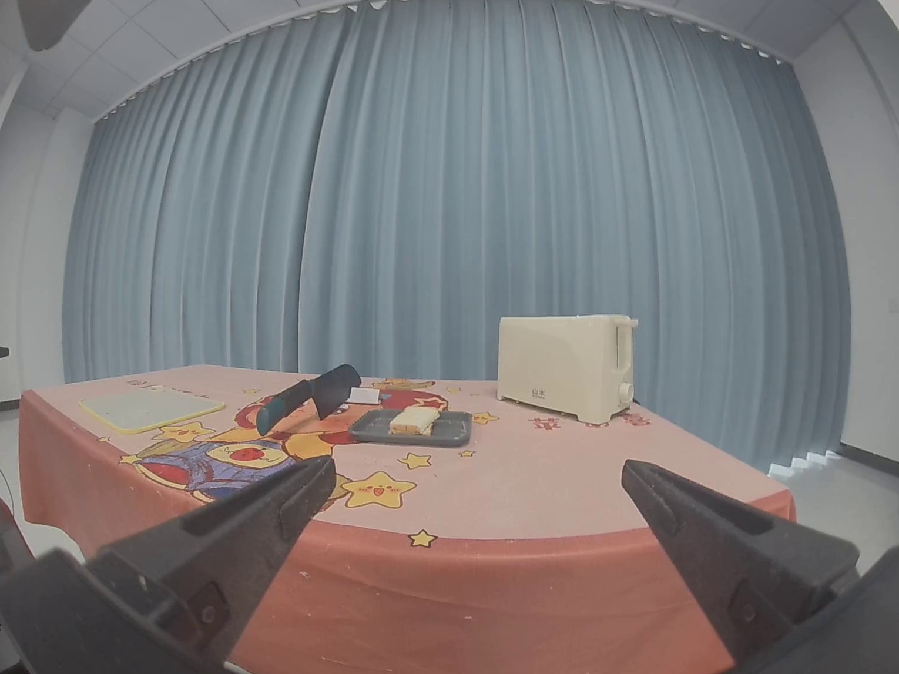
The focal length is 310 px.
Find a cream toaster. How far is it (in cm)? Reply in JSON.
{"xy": [564, 366], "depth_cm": 46.2}
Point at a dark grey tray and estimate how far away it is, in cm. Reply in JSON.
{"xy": [369, 429], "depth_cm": 37.6}
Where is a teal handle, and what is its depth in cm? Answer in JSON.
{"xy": [301, 398], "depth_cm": 36.6}
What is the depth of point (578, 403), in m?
0.443
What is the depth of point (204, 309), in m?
1.291
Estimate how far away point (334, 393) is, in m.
0.465
